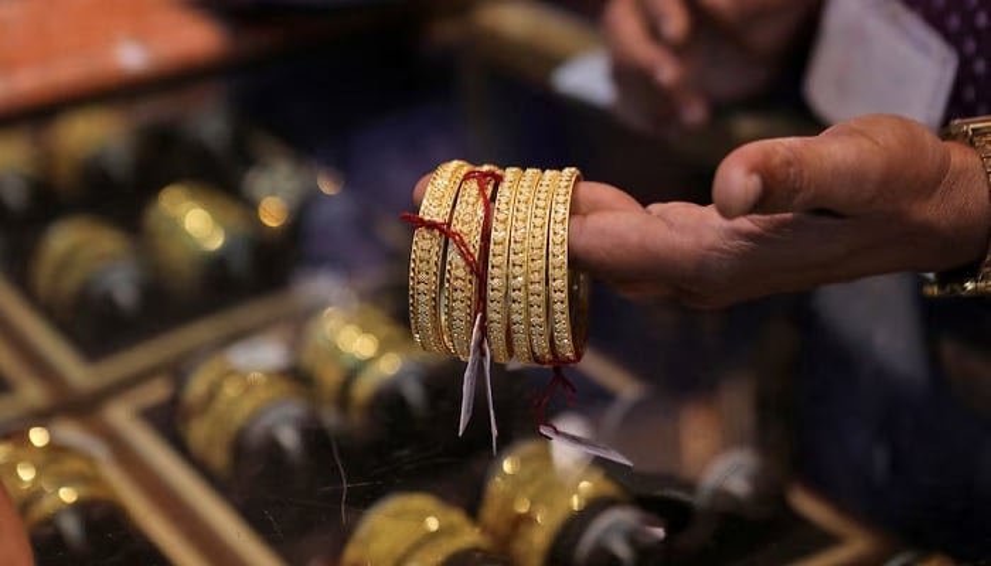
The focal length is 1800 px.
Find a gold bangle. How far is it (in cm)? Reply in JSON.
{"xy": [459, 265], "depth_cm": 58.7}
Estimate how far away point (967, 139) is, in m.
0.606
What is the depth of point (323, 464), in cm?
65.8
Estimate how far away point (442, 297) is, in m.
0.596
